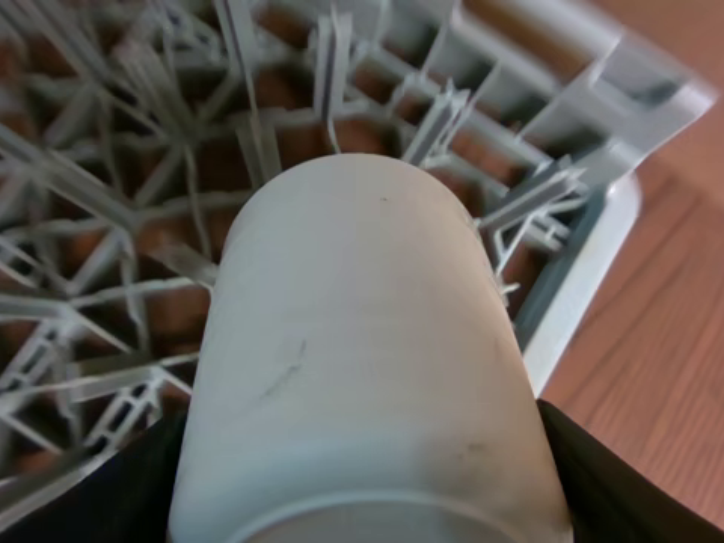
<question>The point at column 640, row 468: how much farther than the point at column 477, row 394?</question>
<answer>20.0 cm</answer>
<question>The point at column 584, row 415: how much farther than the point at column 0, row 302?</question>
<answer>4.8 cm</answer>
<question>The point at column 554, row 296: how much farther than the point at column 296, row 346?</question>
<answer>18.1 cm</answer>
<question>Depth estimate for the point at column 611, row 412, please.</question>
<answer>27.7 cm</answer>
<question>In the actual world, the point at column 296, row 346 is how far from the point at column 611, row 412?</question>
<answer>25.8 cm</answer>
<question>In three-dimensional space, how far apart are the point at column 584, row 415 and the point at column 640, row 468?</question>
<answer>4.3 cm</answer>
